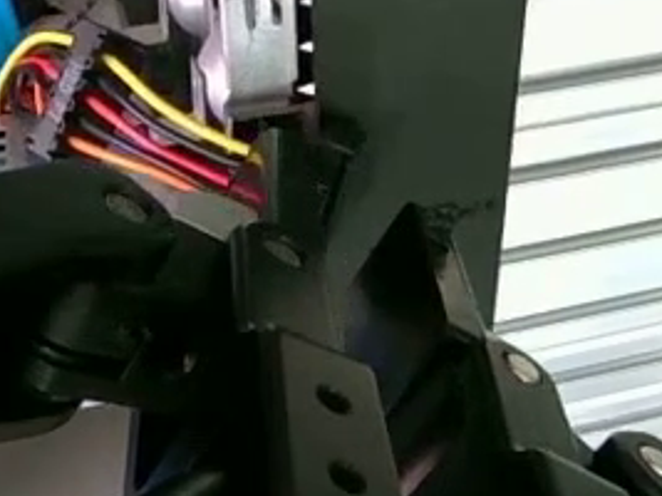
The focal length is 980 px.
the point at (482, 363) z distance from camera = 12.1 centimeters
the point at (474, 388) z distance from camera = 12.0 centimeters
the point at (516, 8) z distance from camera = 15.9 centimeters
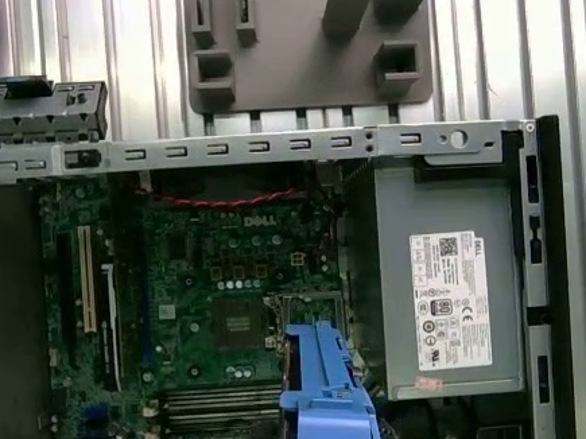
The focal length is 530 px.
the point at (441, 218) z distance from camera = 30.3 centimeters
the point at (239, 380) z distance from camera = 43.7 centimeters
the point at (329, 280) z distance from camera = 43.8 centimeters
